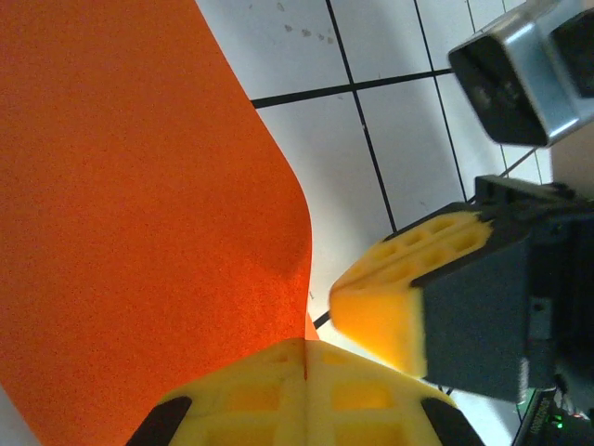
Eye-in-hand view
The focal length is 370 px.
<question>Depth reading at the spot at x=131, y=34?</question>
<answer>12.3 cm</answer>
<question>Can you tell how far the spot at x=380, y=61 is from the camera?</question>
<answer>22.0 cm</answer>
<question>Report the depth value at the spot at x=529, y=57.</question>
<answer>10.4 cm</answer>
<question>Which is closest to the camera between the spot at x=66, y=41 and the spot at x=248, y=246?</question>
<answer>the spot at x=66, y=41</answer>
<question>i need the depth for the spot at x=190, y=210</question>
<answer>13.1 cm</answer>
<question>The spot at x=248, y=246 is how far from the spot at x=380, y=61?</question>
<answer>14.8 cm</answer>
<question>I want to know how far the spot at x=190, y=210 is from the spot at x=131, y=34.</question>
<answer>6.2 cm</answer>
